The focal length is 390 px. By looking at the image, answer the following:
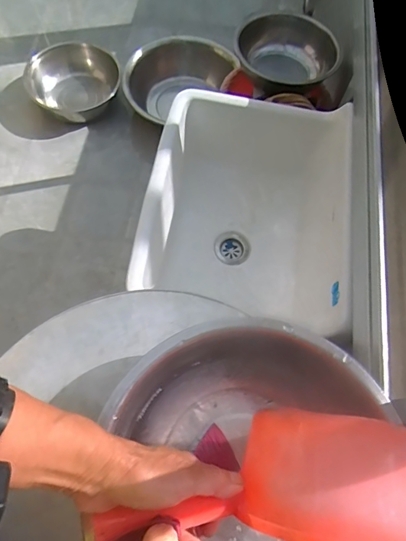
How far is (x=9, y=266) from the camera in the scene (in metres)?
1.192

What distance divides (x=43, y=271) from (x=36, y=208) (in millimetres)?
229

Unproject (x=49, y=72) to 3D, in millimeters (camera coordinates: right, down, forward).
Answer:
(-563, -726, 1435)

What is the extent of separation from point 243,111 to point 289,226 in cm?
30.5

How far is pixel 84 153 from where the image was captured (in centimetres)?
140.3

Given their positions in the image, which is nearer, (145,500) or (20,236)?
(145,500)

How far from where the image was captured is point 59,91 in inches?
57.53

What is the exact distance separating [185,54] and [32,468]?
4.950ft

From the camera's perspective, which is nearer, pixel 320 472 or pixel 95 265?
pixel 320 472

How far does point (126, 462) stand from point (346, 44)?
115.0 centimetres

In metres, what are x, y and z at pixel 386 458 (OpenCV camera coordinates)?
(0.133, 0.137, 0.288)

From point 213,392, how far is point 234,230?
587 mm

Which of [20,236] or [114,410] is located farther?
[20,236]

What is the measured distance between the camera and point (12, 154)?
133.7 cm

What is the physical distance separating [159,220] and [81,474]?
1.827ft

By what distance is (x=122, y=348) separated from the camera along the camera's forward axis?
552mm

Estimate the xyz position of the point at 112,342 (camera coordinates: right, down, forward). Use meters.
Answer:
(-0.127, 0.101, 0.553)

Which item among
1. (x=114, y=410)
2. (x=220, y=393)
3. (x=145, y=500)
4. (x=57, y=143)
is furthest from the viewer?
(x=57, y=143)

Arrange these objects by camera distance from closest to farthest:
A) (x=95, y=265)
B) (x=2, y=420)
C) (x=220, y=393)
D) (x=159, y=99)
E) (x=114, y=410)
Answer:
(x=2, y=420), (x=114, y=410), (x=220, y=393), (x=95, y=265), (x=159, y=99)

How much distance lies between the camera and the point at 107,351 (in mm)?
548

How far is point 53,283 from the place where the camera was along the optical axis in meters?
1.189

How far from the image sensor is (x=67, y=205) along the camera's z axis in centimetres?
128.0

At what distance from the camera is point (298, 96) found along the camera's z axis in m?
1.063
